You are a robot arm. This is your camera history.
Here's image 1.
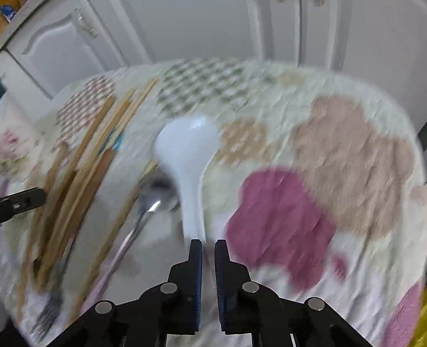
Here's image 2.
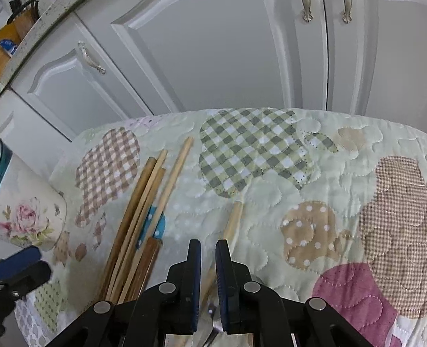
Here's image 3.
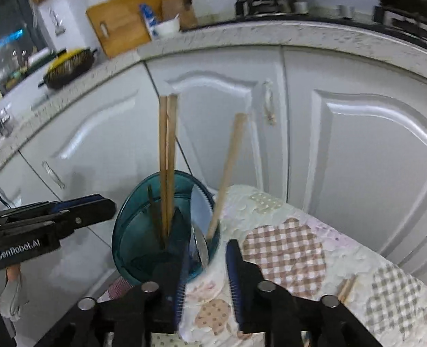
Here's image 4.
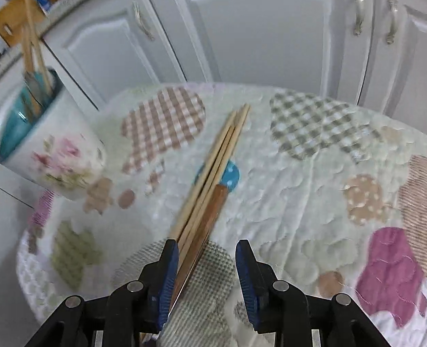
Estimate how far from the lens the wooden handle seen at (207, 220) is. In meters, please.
0.168
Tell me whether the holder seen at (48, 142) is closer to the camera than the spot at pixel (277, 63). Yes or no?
Yes.
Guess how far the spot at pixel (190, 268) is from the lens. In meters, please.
0.151
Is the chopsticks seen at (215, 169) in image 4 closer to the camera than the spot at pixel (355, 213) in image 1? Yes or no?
No.
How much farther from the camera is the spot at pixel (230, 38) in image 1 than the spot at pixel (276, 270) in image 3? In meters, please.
0.137
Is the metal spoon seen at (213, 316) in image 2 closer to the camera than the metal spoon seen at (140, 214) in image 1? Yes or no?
Yes.
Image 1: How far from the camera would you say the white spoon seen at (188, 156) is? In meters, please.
0.167
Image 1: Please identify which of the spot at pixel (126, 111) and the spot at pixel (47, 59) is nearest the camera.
spot at pixel (126, 111)
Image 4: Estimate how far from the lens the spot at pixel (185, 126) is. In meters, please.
0.239
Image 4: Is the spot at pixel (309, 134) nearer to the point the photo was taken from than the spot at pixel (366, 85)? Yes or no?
Yes.
